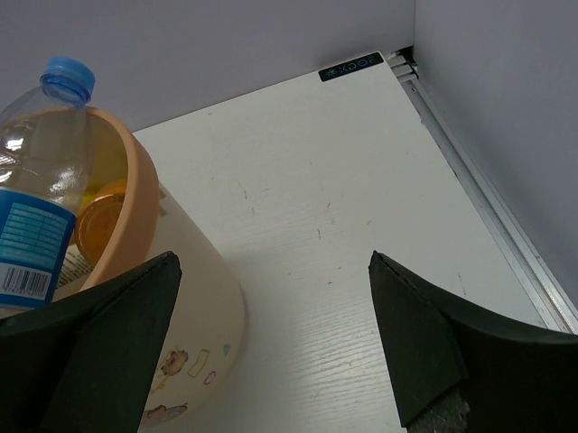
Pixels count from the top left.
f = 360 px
Estimate the distance between the camera and the spot at pixel (536, 111). Tell me briefly.

Roughly 35.5 cm.

Estimate the distance between the camera and the spot at pixel (34, 33). Tell me briefly.

Roughly 50.9 cm.

Estimate the distance between the camera and the spot at pixel (130, 78). Tell me briefly.

Roughly 58.4 cm.

Estimate the distance between the camera and the spot at pixel (518, 303). Tell me briefly.

Roughly 35.1 cm.

Estimate the distance between the camera and the spot at pixel (298, 279). Tell me briefly.

Roughly 42.5 cm.

Estimate the distance between the camera and the spot at pixel (489, 360). Tell me briefly.

Roughly 6.2 cm.

